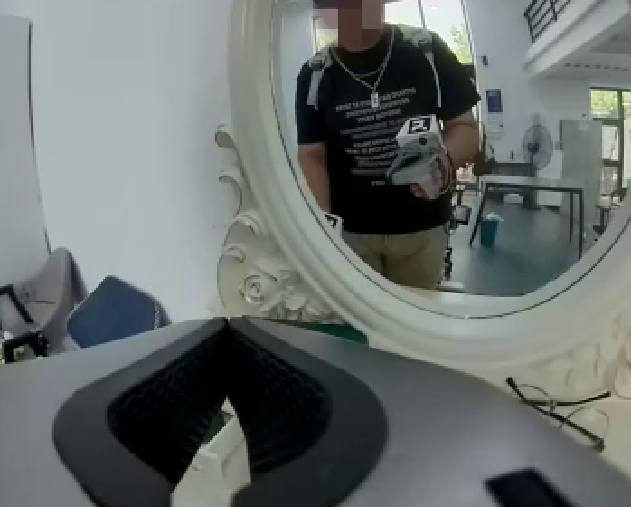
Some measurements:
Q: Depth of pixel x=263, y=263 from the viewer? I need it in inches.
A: approx. 15.4 inches
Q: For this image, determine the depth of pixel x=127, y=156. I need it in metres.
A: approx. 0.469 metres
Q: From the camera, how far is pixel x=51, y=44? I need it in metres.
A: approx. 0.468 metres
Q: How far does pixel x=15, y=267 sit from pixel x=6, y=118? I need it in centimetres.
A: approx. 70.6 centimetres
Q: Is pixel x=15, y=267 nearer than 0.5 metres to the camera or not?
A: no
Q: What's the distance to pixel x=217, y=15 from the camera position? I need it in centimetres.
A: approx. 28.5 centimetres
